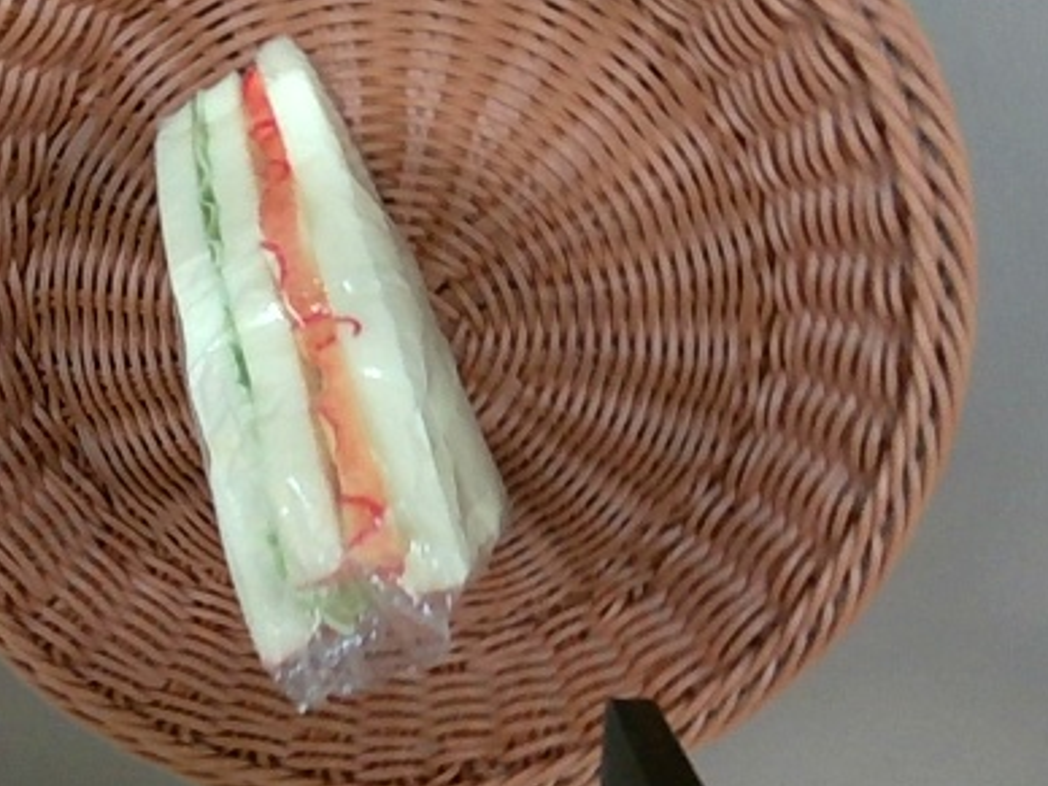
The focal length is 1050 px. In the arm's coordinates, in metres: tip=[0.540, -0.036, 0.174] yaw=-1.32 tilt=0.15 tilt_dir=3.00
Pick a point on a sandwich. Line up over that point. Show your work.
Sandwich: at (314, 368)
Going straight down, the gripper lands at: (329, 576)
Gap right in the picture ≈ -0.005 m
Gap up in the picture ≈ 0.034 m
Picture right, in the arm's axes = (cos(yaw), sin(yaw)) = (cos(-1.32), sin(-1.32)) = (0.248, -0.969)
Picture up, in the arm's axes = (-sin(yaw), cos(yaw)) = (0.969, 0.248)
Move = gap right · picture right + gap up · picture up = -0.005 · (0.248, -0.969) + 0.034 · (0.969, 0.248) = (0.032, 0.013) m
Target = tip + move = (0.540, -0.036) + (0.032, 0.013) = (0.572, -0.023) m
Distance to move = √(0.032² + 0.013²) = 0.035 m
Lined up before moving (within 0.02 m)? 0.035 ≥ 0.02, so no
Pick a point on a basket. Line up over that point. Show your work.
Basket: at (722, 201)
Going straight down, the gripper lands at: (329, 576)
Gap right in the picture ≈ 0.101 m
Gap up in the picture ≈ 0.058 m
Picture right, in the arm's axes = (cos(yaw), sin(yaw)) = (cos(-1.32), sin(-1.32)) = (0.248, -0.969)
Picture up, in the arm's axes = (-sin(yaw), cos(yaw)) = (0.969, 0.248)
Move = gap right · picture right + gap up · picture up = 0.101 · (0.248, -0.969) + 0.058 · (0.969, 0.248) = (0.081, -0.083) m
Target = tip + move = (0.540, -0.036) + (0.081, -0.083) = (0.621, -0.119) m
Distance to move = √(0.081² + (-0.083)²) = 0.116 m
Lined up before moving (within 0.02 m)? 0.116 ≥ 0.02, so no
